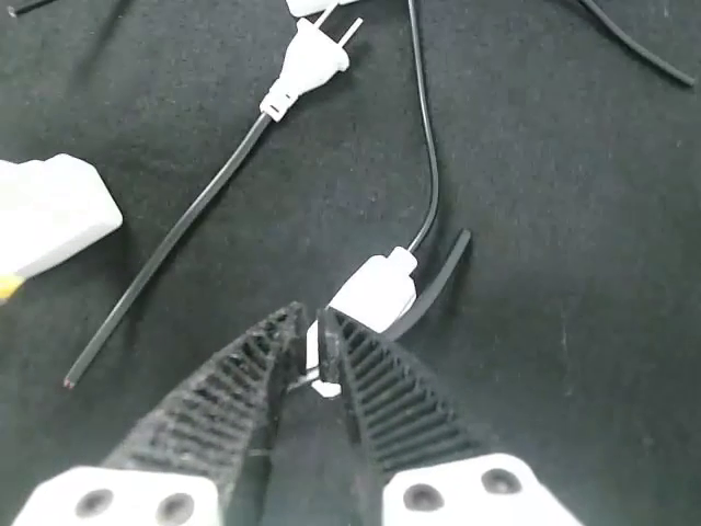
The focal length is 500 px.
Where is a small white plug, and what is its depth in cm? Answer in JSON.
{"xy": [314, 57], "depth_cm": 20.0}
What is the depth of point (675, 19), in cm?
20.6
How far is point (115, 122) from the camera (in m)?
0.21
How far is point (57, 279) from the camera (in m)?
0.20
